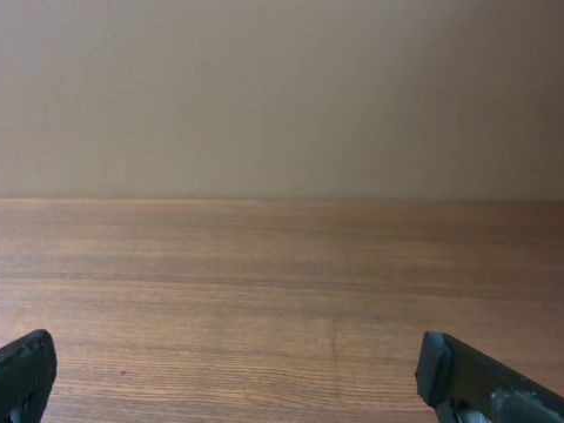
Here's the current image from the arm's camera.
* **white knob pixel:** not in the image
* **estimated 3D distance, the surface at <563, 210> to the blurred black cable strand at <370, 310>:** not in view
* **excess range of the surface at <311, 27> relative to the surface at <126, 403>:** 9.9 inches
